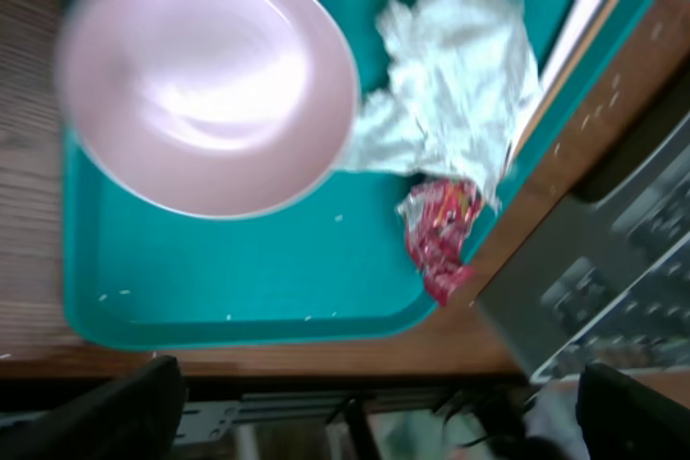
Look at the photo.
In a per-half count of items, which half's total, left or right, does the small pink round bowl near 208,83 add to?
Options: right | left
left

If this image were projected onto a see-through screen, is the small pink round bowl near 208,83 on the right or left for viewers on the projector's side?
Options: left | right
left

